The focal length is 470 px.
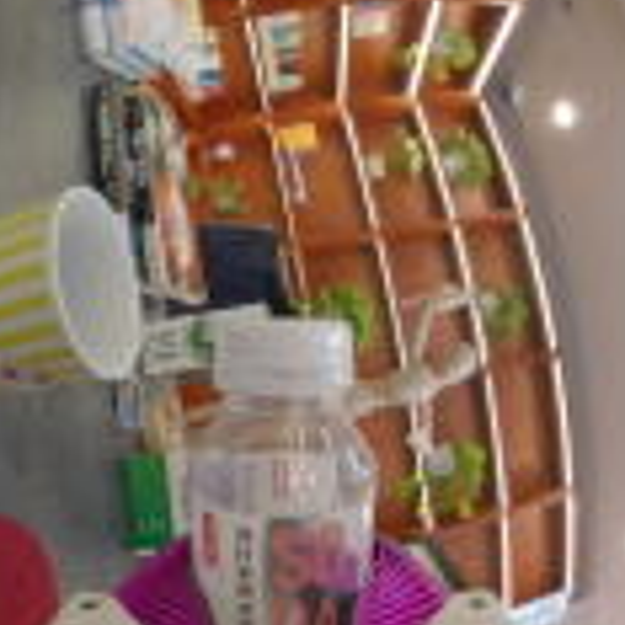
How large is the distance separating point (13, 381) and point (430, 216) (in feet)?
8.538

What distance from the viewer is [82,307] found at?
0.199 metres

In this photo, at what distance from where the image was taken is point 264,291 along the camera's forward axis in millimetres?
1084

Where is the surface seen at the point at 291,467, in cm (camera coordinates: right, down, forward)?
(-0.4, 3.2, 9.3)

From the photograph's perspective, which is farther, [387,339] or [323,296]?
[387,339]

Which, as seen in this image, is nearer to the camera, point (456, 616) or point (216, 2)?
point (456, 616)

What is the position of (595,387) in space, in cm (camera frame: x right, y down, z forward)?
(155.3, 37.8, 217.6)

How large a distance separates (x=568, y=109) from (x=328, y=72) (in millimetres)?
1350

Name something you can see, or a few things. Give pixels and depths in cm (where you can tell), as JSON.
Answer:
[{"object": "yellow striped cup", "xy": [18, 291], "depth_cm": 13.0}, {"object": "clear plastic water bottle", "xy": [291, 494]}]

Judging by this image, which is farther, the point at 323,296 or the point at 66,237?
the point at 323,296

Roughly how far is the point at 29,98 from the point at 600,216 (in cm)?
236.2

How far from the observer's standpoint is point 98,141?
1.299 ft

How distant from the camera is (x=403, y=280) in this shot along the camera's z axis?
2.521 metres

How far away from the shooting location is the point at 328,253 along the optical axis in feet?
8.331

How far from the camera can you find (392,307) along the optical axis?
2.457 m

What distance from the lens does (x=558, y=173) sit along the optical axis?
2.213 meters

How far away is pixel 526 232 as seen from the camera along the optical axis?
2.385 m

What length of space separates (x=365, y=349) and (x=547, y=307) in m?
1.037
